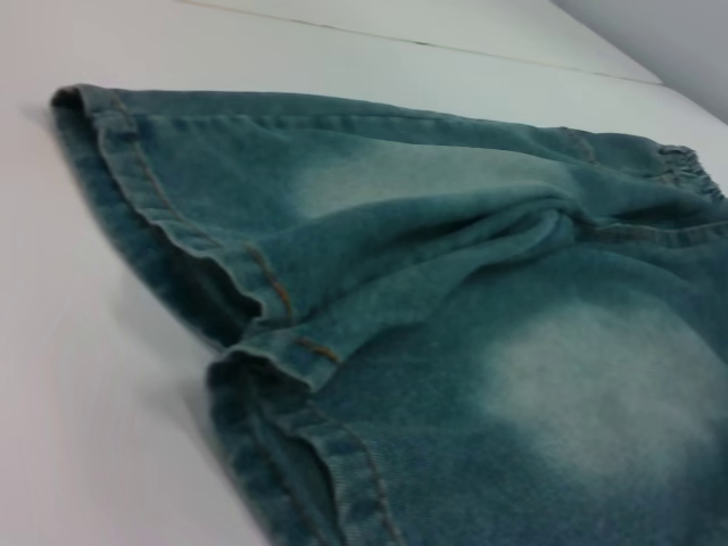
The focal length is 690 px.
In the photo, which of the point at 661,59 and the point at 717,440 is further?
the point at 661,59

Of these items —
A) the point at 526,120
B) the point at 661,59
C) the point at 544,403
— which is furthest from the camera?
the point at 661,59

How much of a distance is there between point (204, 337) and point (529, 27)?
768 mm

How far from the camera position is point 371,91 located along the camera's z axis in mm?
502

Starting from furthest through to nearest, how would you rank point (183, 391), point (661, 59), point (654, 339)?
1. point (661, 59)
2. point (654, 339)
3. point (183, 391)

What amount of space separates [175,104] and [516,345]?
20.8cm

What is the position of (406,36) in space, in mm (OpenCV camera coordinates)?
(46, -222, 643)

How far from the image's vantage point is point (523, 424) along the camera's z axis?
0.28m

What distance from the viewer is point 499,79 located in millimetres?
655

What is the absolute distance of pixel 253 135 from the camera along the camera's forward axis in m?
0.37

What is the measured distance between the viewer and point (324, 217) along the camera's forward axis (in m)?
0.29

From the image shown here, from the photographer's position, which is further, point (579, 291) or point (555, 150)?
point (555, 150)

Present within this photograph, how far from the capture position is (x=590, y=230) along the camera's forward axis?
1.388 ft

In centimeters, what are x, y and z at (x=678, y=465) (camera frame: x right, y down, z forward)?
(13.6, 8.0, 29.5)

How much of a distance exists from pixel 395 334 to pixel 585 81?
1.965 feet

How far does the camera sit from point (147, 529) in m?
0.19

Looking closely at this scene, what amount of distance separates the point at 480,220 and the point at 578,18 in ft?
2.88

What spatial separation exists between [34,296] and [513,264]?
0.22 m

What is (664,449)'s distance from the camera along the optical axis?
0.985 feet

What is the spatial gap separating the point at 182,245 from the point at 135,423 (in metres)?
0.08

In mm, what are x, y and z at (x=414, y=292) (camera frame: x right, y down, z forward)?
(25, 7, 295)

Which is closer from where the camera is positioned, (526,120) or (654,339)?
(654,339)

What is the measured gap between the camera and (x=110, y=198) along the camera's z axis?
0.953ft
